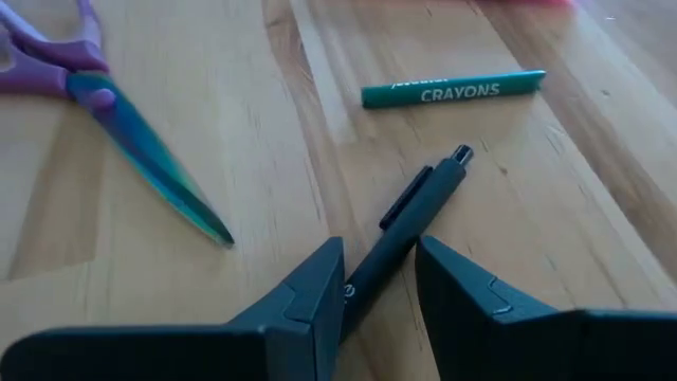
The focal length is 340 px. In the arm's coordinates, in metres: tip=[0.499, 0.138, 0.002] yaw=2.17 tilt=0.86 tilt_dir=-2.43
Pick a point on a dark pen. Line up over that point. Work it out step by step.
Dark pen: pixel (407, 221)
Spot straight below the gripper: (377, 252)
Error right in the picture ≈ 0.010 m
Error up in the picture ≈ 0.010 m
Picture right, in the arm's axes = (cos(yaw), sin(yaw)) = (cos(2.17), sin(2.17)) = (-0.564, 0.826)
Picture up, in the arm's axes = (-sin(yaw), cos(yaw)) = (-0.826, -0.564)
Move = error right · picture right + error up · picture up = 0.010 · (-0.564, 0.826) + 0.010 · (-0.826, -0.564) = (-0.014, 0.003) m
Goal = tip + move = (0.499, 0.138) + (-0.014, 0.003) = (0.485, 0.141) m
Distance to move = √((-0.014)² + 0.003²) = 0.014 m
Lined up before the move (within 0.02 m)? 0.014 < 0.02, so yes
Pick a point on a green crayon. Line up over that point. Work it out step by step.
Green crayon: pixel (454, 89)
Spot straight below the gripper: (377, 252)
Error right in the picture ≈ 0.033 m
Error up in the picture ≈ 0.067 m
Picture right, in the arm's axes = (cos(yaw), sin(yaw)) = (cos(2.17), sin(2.17)) = (-0.564, 0.826)
Picture up, in the arm's axes = (-sin(yaw), cos(yaw)) = (-0.826, -0.564)
Move = error right · picture right + error up · picture up = 0.033 · (-0.564, 0.826) + 0.067 · (-0.826, -0.564) = (-0.074, -0.011) m
Goal = tip + move = (0.499, 0.138) + (-0.074, -0.011) = (0.425, 0.127) m
Distance to move = √((-0.074)² + (-0.011)²) = 0.075 m
Lined up before the move (within 0.02 m)? 0.075 ≥ 0.02, so no
